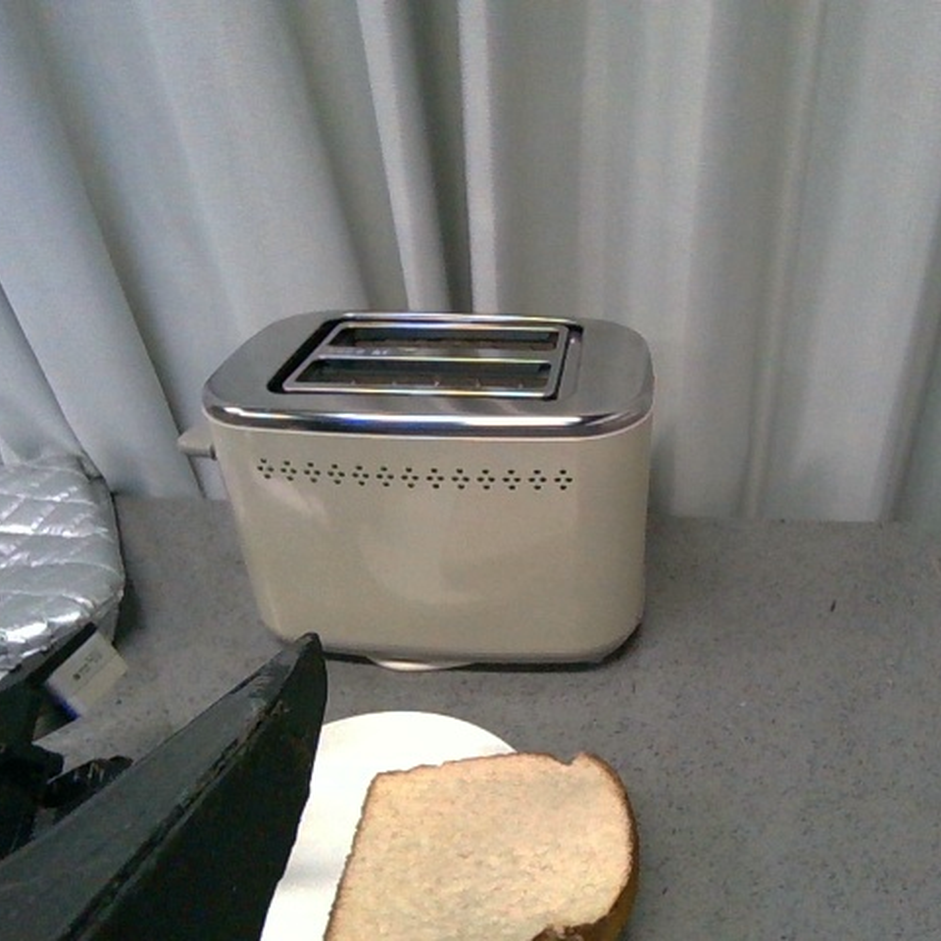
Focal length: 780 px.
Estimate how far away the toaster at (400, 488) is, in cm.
43.7
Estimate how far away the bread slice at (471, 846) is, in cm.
37.2
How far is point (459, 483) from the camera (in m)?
0.412
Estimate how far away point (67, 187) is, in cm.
55.3
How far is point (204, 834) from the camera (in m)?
0.072
